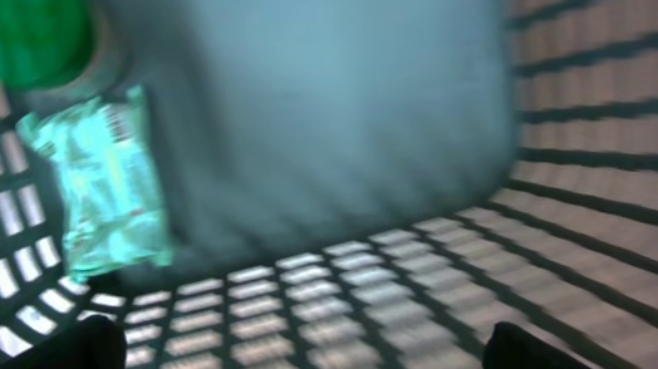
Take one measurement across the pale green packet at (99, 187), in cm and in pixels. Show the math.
Actual span ≈ 11.0 cm
Edges: (79, 105), (120, 268)
Span in pixels = √((120 - 79)² + (268 - 105)²) = 168 px
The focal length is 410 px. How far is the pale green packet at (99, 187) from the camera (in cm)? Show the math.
Distance = focal length · actual span / span in pixels = 410 · 11.0 / 168 = 26.8 cm
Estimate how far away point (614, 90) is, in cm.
23.4
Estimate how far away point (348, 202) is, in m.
0.32
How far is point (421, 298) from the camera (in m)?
0.23
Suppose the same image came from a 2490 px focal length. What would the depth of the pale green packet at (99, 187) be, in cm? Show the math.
Distance = focal length · actual span / span in pixels = 2490 · 11.0 / 168 = 163.0 cm
